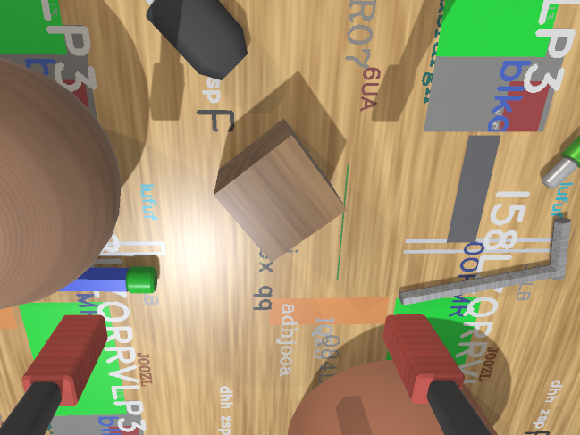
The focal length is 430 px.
Input: Shift the hand to face the ball seen at column 16, row 184: how much over and up or down? (in cm) Round it. Say it as you would aloud.
Output: Five centimetres left / three centimetres up.
Input: depth of the cube seen at column 277, row 192
(in cm) Round it. Say it as you would aloud.
Output: Thirteen centimetres.
Input: Which is nearer to the fingers' tips: the plug seen at column 200, row 34 or the hex key seen at column 506, row 278?
Output: The plug.
